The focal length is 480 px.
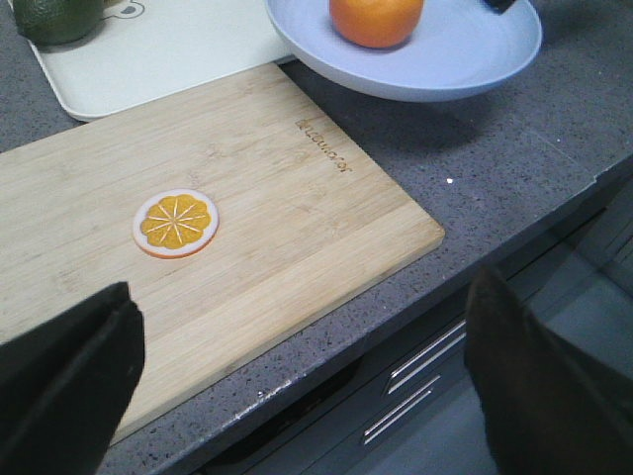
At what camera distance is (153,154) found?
378 millimetres

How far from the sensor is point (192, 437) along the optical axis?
263 millimetres

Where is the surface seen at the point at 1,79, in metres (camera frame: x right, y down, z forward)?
(-0.290, -0.125, 0.448)

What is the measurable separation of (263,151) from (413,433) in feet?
3.10

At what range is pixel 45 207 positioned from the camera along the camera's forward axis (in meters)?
0.34

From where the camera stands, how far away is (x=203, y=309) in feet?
0.98

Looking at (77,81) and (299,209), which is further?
(77,81)

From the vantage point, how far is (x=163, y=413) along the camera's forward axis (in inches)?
10.58

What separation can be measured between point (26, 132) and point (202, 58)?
0.17 m

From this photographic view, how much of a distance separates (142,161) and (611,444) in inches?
14.22

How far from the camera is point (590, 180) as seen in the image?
1.292 feet

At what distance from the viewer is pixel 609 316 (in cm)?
129.7

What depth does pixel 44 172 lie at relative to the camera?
0.36 metres

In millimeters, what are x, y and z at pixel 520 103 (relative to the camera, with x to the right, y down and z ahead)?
(188, -103, 451)

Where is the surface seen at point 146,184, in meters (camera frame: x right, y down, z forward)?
(-0.126, -0.023, 0.359)

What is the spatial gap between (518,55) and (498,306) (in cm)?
33.8

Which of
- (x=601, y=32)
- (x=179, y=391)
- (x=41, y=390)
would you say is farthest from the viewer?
(x=601, y=32)

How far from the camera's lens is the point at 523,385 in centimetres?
8.3

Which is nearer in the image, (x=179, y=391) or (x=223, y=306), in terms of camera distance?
(x=179, y=391)

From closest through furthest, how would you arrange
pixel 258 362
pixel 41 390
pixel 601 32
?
pixel 41 390, pixel 258 362, pixel 601 32

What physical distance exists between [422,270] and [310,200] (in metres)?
0.10

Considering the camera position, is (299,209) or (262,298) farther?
(299,209)

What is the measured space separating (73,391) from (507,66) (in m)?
0.37
